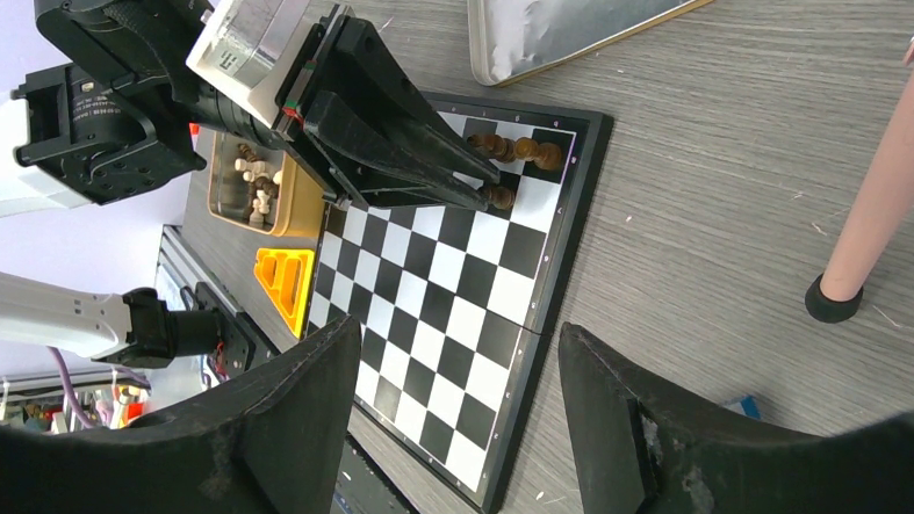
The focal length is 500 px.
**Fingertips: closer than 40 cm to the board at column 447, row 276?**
yes

